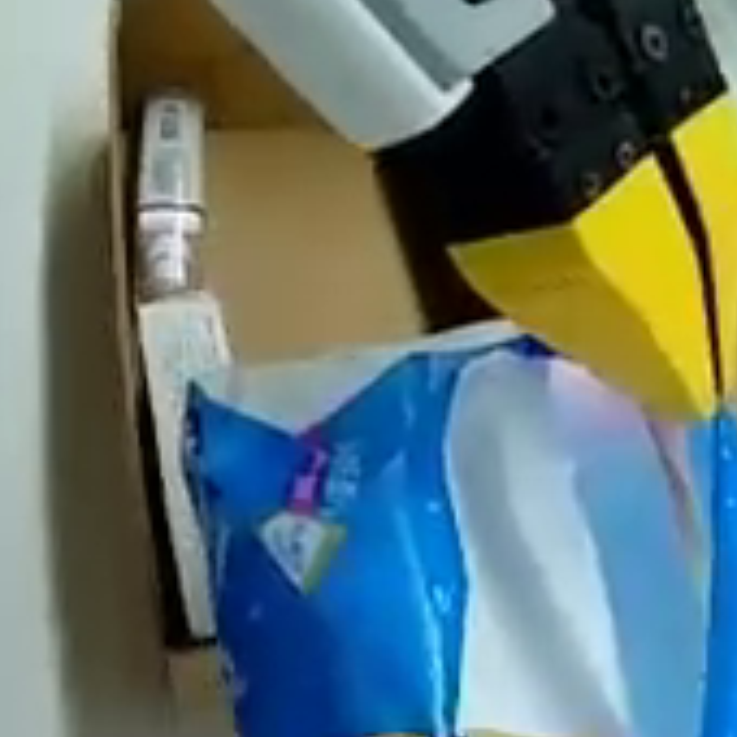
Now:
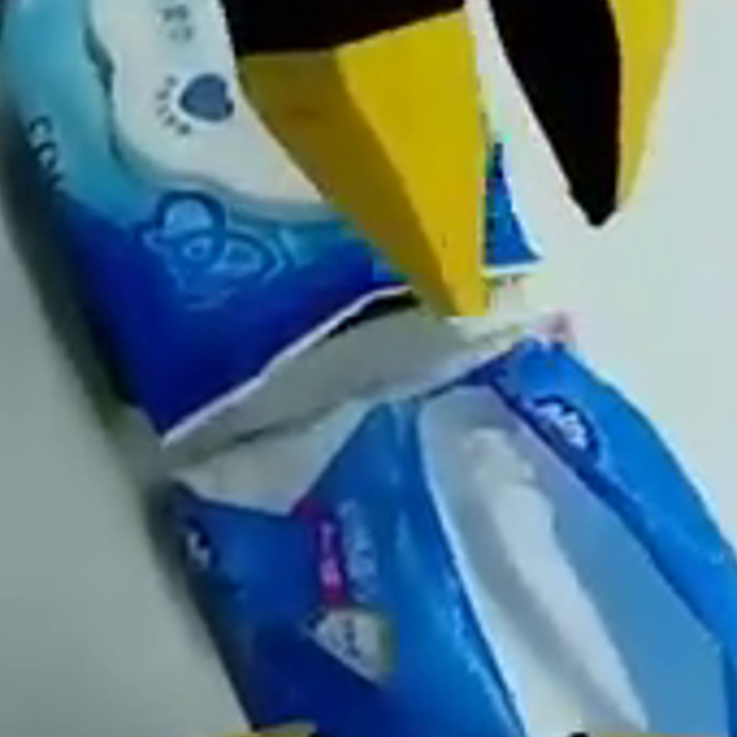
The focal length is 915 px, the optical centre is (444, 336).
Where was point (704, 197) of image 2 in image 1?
out of view
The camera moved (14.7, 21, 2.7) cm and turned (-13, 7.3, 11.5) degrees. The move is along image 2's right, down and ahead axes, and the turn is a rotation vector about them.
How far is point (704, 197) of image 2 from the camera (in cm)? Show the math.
Same point in image 1: out of view, so can't triangulate
Estimated depth ≈ 29.0 cm
